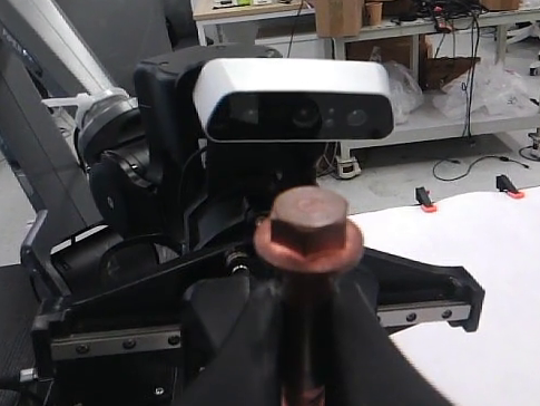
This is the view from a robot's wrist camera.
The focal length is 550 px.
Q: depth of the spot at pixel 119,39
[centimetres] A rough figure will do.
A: 221 centimetres
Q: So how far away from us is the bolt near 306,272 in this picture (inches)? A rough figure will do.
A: 4 inches
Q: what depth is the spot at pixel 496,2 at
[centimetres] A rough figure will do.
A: 214 centimetres
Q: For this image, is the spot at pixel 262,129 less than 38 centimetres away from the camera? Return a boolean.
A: true
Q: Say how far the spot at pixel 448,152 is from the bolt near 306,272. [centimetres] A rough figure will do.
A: 260 centimetres
